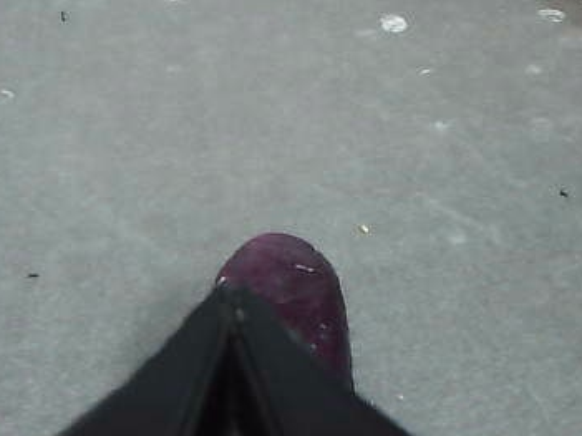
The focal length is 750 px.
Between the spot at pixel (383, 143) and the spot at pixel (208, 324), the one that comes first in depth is the spot at pixel (208, 324).
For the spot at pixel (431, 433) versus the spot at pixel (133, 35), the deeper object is the spot at pixel (133, 35).
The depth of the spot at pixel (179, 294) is 28.3 cm.
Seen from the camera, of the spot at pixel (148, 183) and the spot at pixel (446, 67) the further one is the spot at pixel (446, 67).
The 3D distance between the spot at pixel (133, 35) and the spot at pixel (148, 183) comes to 15.0 cm.
